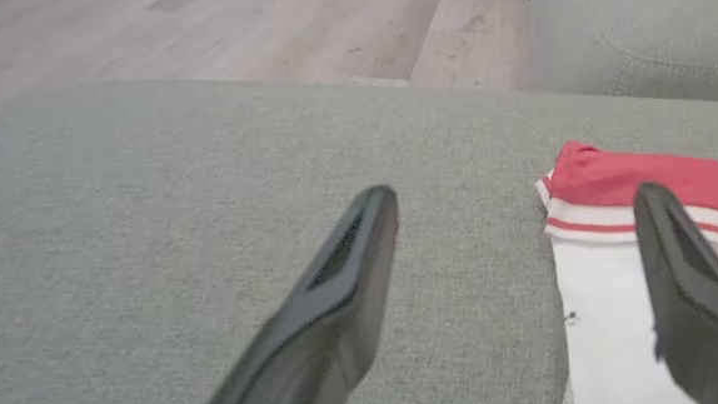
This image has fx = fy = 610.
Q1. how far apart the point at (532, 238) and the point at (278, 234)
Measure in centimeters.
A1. 10.9 centimeters.

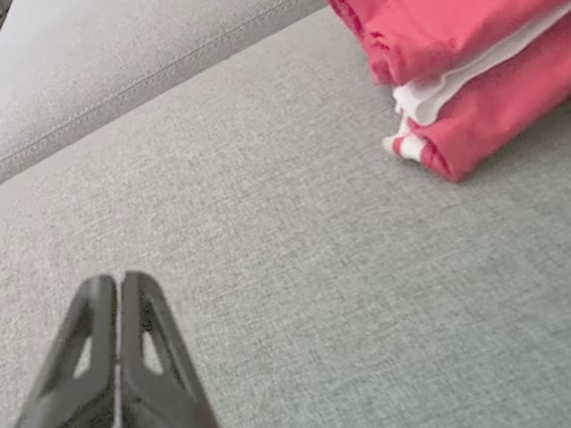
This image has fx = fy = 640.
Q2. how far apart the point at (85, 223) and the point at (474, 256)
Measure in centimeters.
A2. 17.8 centimeters.

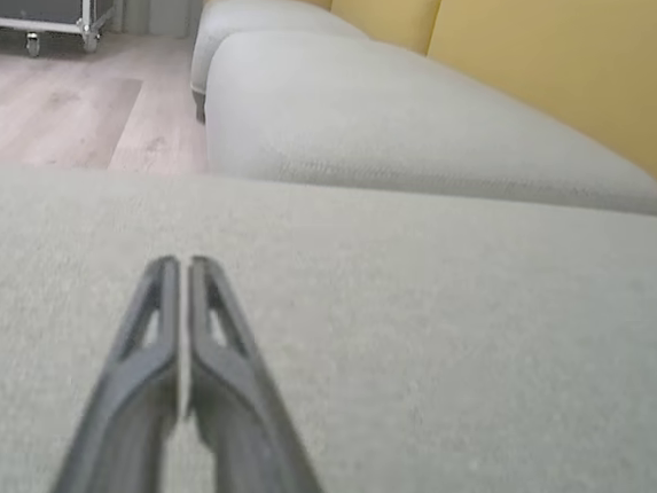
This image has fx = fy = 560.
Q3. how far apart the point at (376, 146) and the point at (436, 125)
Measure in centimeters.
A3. 12.3 centimeters.

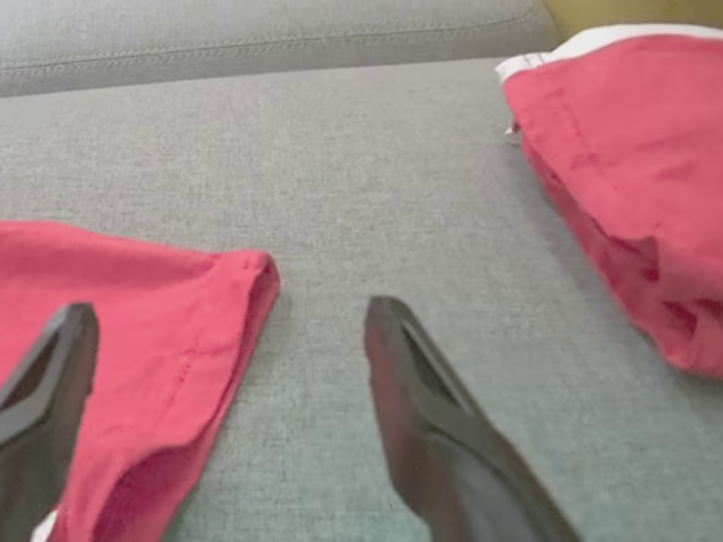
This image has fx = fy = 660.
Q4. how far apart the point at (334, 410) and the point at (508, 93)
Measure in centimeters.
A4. 14.8 centimeters.

